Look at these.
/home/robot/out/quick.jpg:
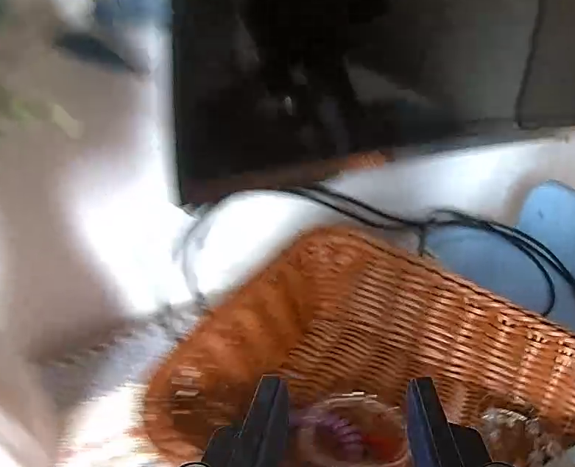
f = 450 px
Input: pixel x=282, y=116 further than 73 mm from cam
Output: Yep
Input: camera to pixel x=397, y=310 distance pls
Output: 289 mm
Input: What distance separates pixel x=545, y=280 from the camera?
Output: 385 mm
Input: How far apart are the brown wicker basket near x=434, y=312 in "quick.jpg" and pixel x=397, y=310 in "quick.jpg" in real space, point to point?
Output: 26 mm
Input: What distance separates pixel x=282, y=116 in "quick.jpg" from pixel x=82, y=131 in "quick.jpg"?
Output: 128 mm
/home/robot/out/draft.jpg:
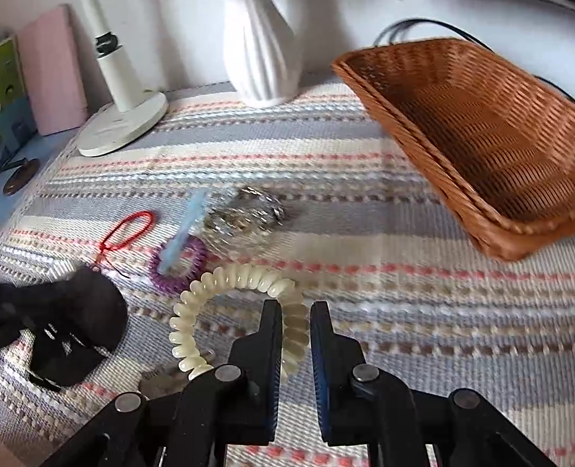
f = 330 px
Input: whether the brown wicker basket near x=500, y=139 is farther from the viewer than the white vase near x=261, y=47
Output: Nope
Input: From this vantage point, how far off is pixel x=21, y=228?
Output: 333 mm
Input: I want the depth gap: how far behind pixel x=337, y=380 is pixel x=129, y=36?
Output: 355 mm
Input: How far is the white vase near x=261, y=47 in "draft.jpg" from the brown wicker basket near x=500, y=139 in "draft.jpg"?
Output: 270 mm
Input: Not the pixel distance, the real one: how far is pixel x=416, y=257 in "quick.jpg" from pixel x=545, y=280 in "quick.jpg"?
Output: 196 mm
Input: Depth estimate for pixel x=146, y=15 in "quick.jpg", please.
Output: 199 mm
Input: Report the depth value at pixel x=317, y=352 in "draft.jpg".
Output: 92 mm
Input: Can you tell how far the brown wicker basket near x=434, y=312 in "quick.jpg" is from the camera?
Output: 275 mm
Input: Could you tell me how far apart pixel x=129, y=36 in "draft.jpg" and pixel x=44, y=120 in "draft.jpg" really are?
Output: 287 mm
